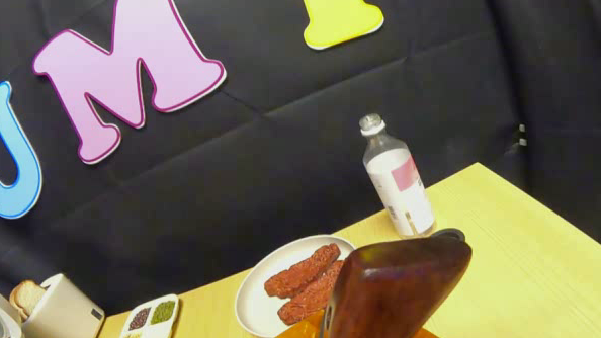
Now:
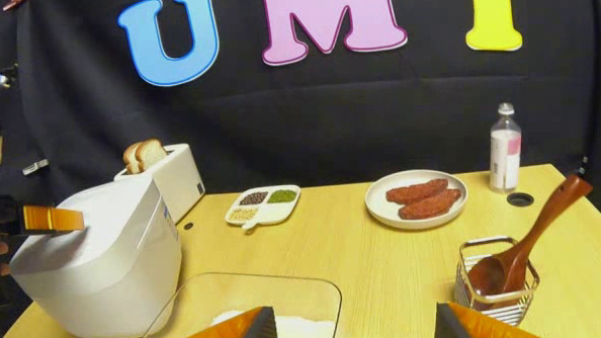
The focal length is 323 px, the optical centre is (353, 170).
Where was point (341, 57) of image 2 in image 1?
[158, 125]
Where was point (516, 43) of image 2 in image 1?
[375, 20]
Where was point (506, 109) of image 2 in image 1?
[372, 126]
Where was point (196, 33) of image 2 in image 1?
[14, 151]
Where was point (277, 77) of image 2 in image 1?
[107, 173]
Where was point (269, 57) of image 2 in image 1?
[86, 155]
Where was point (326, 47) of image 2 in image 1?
[136, 119]
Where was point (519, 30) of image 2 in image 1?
[374, 3]
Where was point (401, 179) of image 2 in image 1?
[279, 260]
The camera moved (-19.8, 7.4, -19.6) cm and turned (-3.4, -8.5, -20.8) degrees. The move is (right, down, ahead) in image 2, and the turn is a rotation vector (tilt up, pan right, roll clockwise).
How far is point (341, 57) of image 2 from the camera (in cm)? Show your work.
Same point in image 1: (158, 125)
Lens distortion: too large to triangulate
Estimated depth ≈ 74.7 cm
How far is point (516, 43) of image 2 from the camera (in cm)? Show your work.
Same point in image 1: (375, 20)
Lens distortion: too large to triangulate
Estimated depth ≈ 73.7 cm
